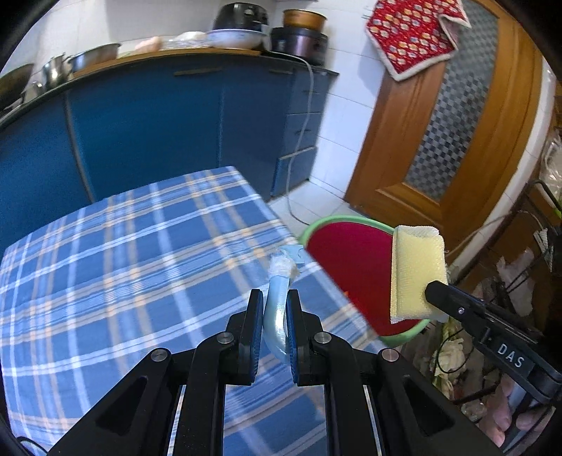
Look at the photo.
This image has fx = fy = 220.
Determine whether the crumpled pale blue wrapper located at (278, 309) is positioned farther from the camera than point (383, 79). Write 1 for yes and 0 for no.
0
Which has the larger depth value, the blue plaid tablecloth located at (123, 263) or the bin located at (351, 267)?
The bin
closest to cam between point (381, 344) and the sponge located at (416, 274)?
The sponge located at (416, 274)
Could you estimate how far point (409, 260) is from the camera in cm? No need to be exact.
17 centimetres
